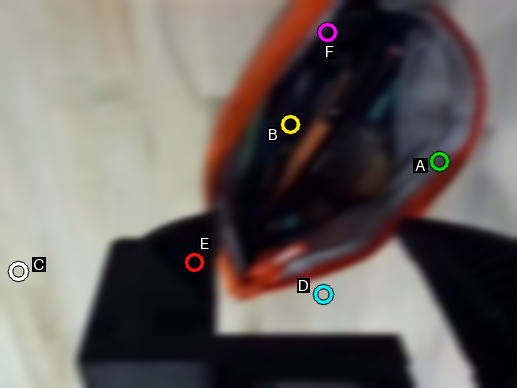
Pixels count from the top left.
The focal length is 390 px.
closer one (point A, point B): point A
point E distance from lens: 151mm
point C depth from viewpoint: 408mm
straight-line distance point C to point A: 420mm
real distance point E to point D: 220mm
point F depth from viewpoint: 225mm
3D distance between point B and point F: 56mm
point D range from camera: 347mm
